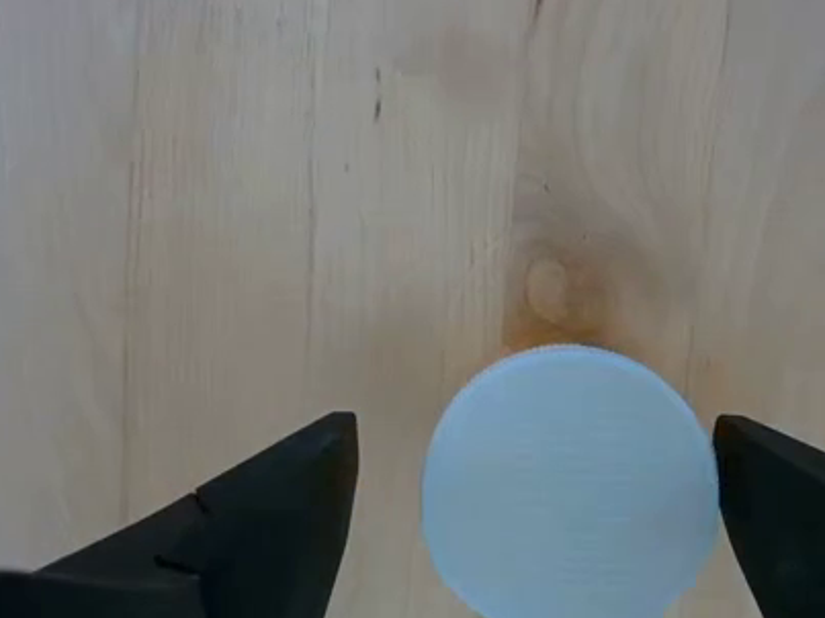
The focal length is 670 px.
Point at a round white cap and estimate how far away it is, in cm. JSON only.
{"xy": [570, 479], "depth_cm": 9.8}
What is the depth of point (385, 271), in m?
0.163
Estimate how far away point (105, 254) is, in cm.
16.6
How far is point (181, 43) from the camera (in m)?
0.160
